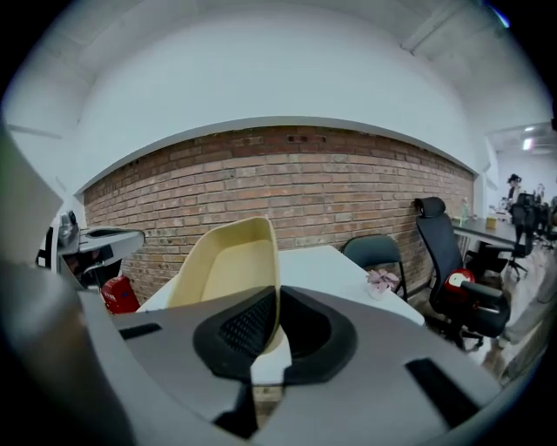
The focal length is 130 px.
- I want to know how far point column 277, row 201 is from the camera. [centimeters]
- 70.1 centimeters
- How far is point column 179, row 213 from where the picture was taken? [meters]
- 0.683 meters
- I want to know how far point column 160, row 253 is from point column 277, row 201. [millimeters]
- 869 millimeters
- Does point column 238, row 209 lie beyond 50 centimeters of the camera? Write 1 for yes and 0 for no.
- 1
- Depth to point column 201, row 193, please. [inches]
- 26.5 inches
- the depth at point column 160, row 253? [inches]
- 28.1 inches
